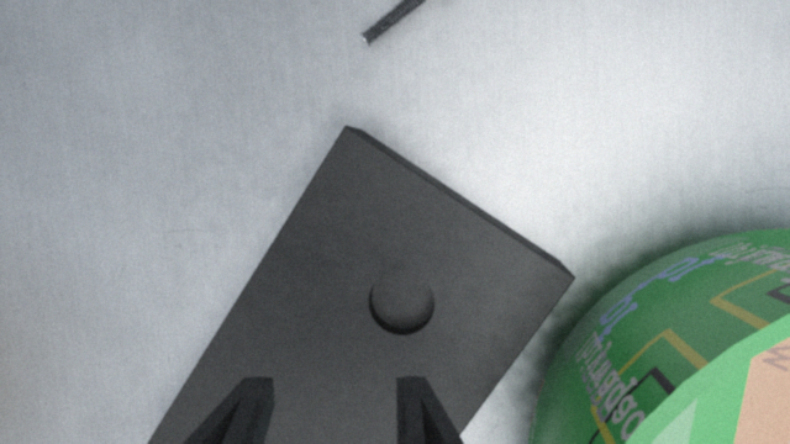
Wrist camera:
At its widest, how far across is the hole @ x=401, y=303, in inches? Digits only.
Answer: 0.7
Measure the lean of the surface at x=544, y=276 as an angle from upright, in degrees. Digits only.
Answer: 90
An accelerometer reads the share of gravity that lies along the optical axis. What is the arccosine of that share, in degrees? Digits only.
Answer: 9
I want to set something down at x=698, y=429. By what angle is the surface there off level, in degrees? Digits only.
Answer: 0
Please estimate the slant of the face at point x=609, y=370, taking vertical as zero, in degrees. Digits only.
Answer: 3
